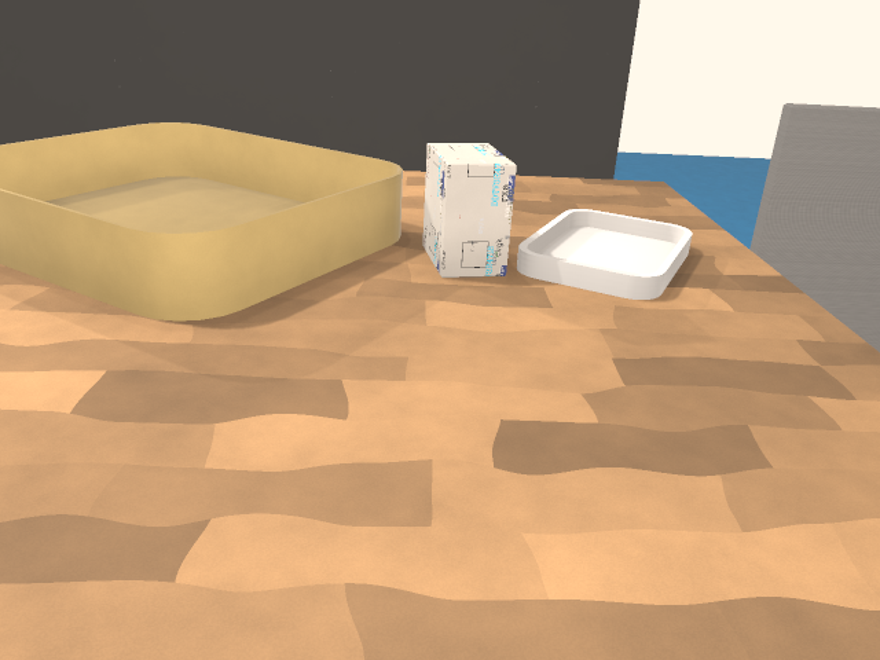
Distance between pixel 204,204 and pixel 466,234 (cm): 26.0
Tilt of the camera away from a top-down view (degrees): 65
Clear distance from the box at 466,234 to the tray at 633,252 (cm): 1.2
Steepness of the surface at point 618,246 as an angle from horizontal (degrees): 0
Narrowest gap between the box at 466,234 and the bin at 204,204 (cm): 2.2
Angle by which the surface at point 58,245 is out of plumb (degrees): 0
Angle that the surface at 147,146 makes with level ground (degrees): 90
